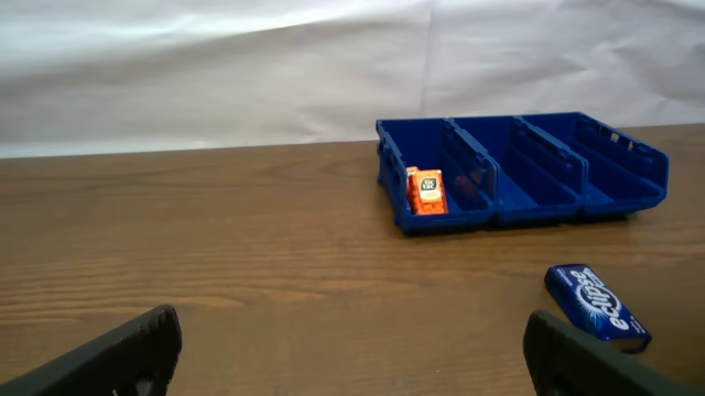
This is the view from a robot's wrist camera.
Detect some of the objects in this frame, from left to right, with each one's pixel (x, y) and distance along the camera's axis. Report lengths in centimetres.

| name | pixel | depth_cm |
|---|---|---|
| orange tic tac box | [426, 190] | 39.9 |
| blue plastic bin | [469, 177] | 41.5 |
| blue plastic bin | [541, 179] | 43.7 |
| blue plastic bin | [626, 174] | 42.5 |

